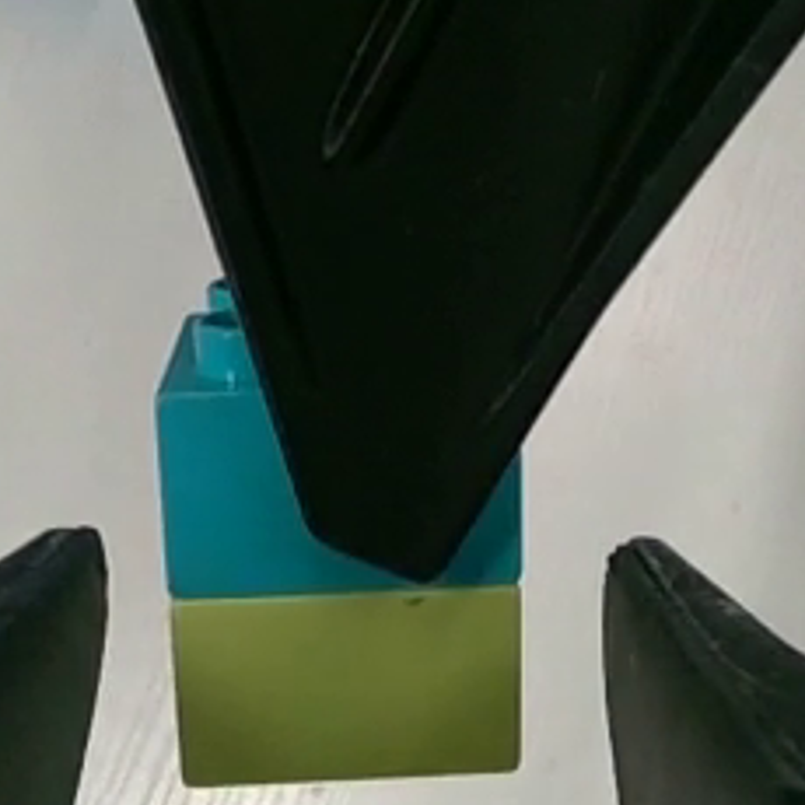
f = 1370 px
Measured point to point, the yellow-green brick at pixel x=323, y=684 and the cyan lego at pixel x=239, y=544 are 1.5 cm apart.
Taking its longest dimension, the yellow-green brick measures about 3.1 cm.
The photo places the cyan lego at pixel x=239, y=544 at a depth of 11.9 cm.
